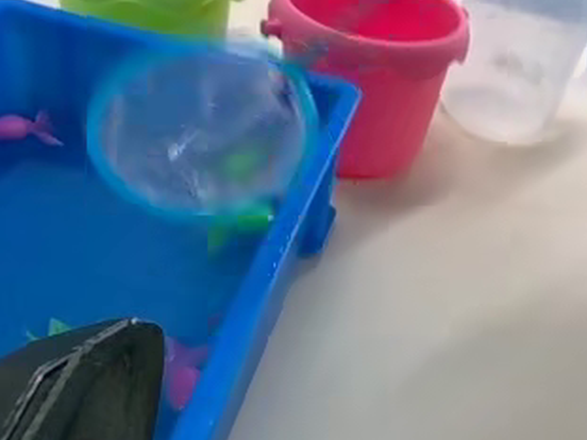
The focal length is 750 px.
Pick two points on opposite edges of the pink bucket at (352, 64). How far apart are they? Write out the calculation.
Physical size ≈ 10.0 cm
Opposite edges: (263, 22), (437, 105)
Size in pixels = √((437 - 263)² + (105 - 22)²) = 193 px
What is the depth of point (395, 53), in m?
0.357
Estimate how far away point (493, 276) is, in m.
0.389
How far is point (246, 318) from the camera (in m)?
0.238
